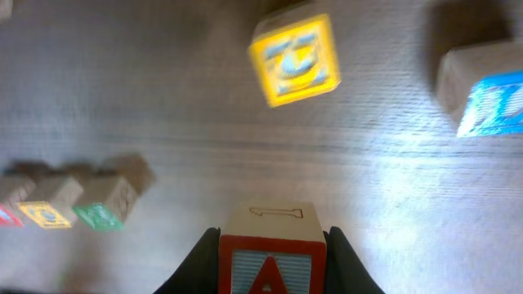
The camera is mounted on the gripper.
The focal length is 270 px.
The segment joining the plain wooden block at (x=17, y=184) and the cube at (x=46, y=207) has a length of 45 mm.
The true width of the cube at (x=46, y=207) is 45 mm.
